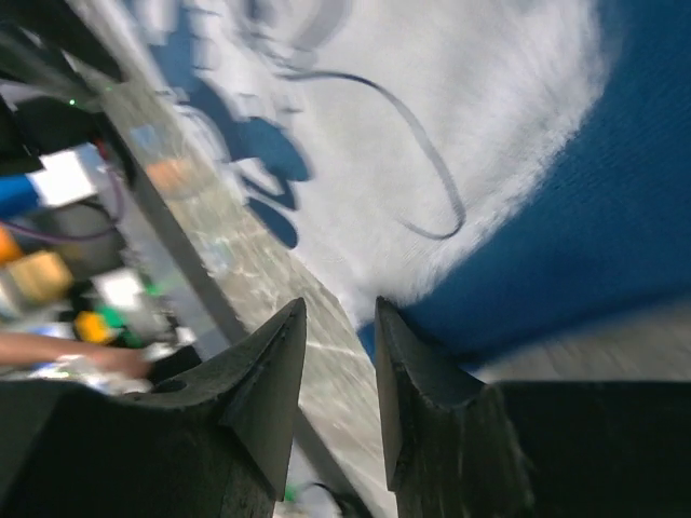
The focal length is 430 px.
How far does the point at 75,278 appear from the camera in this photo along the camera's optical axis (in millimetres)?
2696

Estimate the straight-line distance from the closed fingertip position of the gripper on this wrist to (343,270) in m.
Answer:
0.01

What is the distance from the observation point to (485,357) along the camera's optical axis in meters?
0.12

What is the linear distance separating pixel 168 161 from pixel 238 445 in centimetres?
31.6

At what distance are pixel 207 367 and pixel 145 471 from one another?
4.1 cm

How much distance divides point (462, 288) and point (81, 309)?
3128mm

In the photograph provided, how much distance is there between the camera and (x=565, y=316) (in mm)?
89

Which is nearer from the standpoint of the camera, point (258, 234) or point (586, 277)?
point (586, 277)

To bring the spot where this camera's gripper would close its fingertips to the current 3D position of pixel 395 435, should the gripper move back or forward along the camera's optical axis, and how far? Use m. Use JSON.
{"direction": "back", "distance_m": 0.062}

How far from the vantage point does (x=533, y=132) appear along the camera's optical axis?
0.240 feet

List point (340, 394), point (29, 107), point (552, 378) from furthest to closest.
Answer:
point (29, 107) > point (340, 394) > point (552, 378)

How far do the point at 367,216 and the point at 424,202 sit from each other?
0.086 ft

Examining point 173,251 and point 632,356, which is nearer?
point 632,356

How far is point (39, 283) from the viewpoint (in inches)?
103.36

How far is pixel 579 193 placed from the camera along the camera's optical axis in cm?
7.2

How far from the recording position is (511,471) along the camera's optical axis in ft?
0.11

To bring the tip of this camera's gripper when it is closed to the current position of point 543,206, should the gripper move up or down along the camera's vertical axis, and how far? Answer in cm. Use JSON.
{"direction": "up", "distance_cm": 2.8}

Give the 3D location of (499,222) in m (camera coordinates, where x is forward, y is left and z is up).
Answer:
(0.090, -0.031, 0.007)

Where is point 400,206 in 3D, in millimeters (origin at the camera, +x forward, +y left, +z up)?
(113, -12, 13)

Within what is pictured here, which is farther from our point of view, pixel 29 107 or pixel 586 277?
pixel 29 107

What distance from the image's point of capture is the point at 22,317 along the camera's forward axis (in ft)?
8.49

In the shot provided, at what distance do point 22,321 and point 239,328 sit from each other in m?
2.91

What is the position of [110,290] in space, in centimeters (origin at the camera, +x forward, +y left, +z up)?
(266.4, 153.9, -21.4)

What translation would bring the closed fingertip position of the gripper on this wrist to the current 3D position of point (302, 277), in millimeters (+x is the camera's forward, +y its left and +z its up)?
(81, 22, 7)

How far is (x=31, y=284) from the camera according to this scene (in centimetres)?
260.8

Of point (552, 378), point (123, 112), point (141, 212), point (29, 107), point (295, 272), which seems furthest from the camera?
point (141, 212)

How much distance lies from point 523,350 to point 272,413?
0.06 metres
